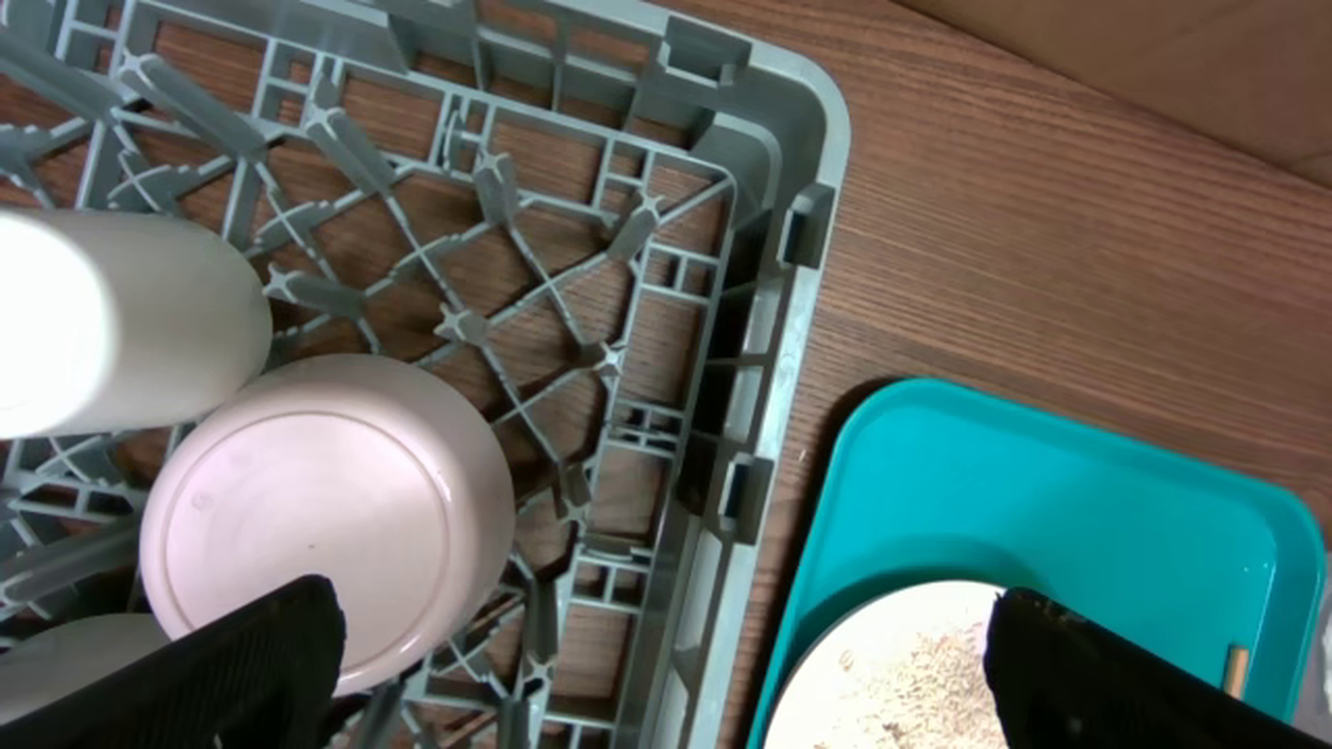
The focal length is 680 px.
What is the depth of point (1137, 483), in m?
0.37
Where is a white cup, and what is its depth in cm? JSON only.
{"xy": [136, 321], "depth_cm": 17.7}
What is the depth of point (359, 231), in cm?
29.1
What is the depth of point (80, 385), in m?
0.17
